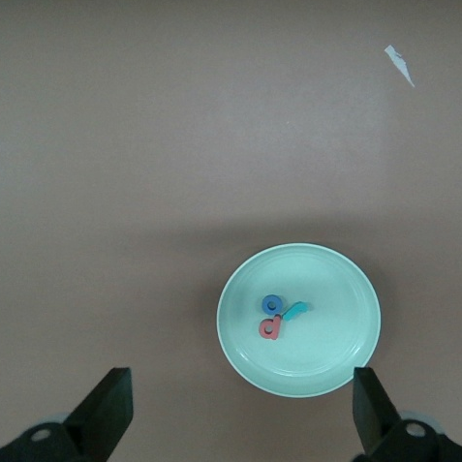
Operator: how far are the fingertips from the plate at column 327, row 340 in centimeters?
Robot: 33.1
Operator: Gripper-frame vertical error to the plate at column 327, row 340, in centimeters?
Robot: 10.0 down
